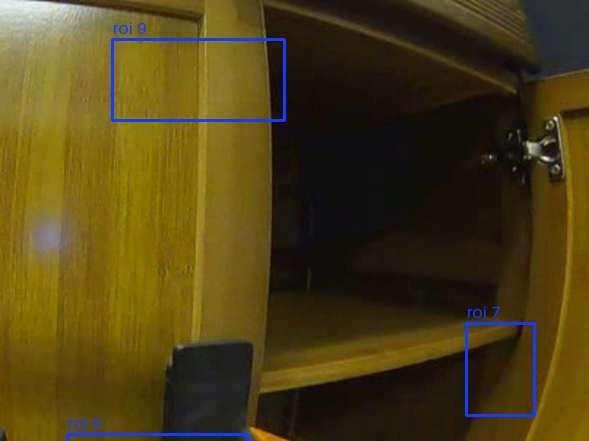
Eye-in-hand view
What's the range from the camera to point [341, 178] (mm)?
586 millimetres.

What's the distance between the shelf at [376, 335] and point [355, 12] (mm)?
223 millimetres.

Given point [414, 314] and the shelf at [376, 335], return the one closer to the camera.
The shelf at [376, 335].

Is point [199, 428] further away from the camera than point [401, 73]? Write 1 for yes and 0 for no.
0

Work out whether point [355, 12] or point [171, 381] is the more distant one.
Point [355, 12].

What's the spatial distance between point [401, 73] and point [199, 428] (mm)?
297 millimetres.

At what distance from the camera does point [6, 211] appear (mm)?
136 millimetres.

